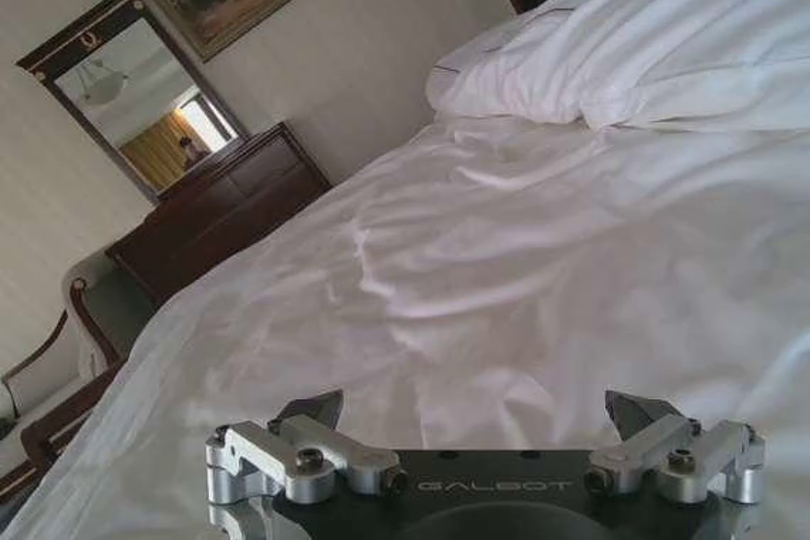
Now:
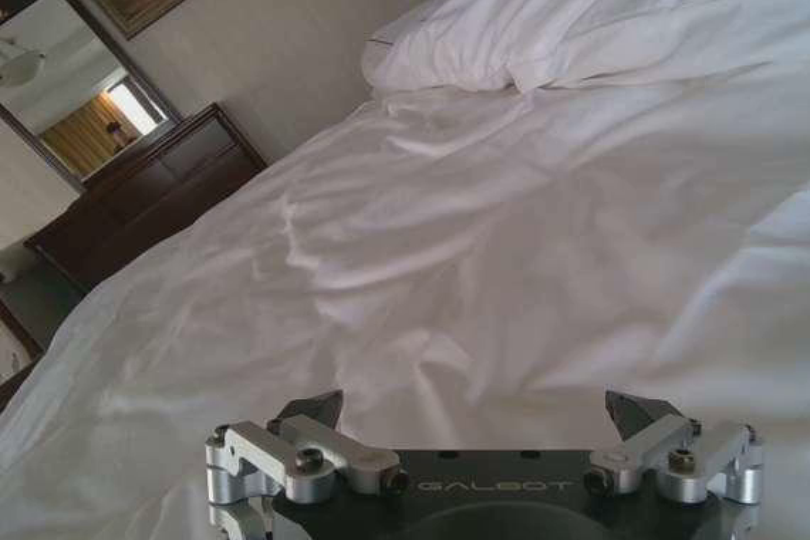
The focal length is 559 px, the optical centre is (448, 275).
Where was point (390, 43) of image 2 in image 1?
[456, 71]
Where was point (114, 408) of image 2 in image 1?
[202, 420]
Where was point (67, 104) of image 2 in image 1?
[147, 123]
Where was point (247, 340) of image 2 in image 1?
[327, 362]
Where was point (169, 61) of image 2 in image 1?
[241, 82]
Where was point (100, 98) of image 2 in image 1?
[173, 114]
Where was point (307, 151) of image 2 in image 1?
[373, 173]
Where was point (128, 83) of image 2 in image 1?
[200, 100]
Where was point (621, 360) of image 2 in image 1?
[708, 414]
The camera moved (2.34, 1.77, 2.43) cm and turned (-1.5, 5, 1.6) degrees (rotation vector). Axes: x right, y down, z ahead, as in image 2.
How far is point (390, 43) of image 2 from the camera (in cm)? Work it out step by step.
Match in image 1: (456, 71)
Lens distortion: small
Corrected for the turn = (456, 71) rotated by (1.5, -5, -1.6) degrees = (401, 54)
Disparity in x = 401 − 390 = 11 px
Pixels from centre = 401 − 448 = -47 px
Depth = (focal length × move right − pixels from centre × move ahead) ÷ disparity = (559 × 2.34 − (-47) × 2.43) ÷ 11 = (1308.06 − (-114.21)) ÷ 11 = 1422.27 ÷ 11 = 129.3 cm
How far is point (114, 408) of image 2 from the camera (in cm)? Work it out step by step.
Match in image 1: (202, 420)
Lens distortion: small
Corrected for the turn = (202, 420) rotated by (1.5, -5, -1.6) degrees = (147, 418)
Disparity in x = 147 − 114 = 33 px
Pixels from centre = 147 − 448 = -301 px
Depth = (focal length × move right − pixels from centre × move ahead) ÷ disparity = (559 × 2.34 − (-301) × 2.43) ÷ 33 = (1308.06 − (-731.43)) ÷ 33 = 2039.49 ÷ 33 = 61.8 cm
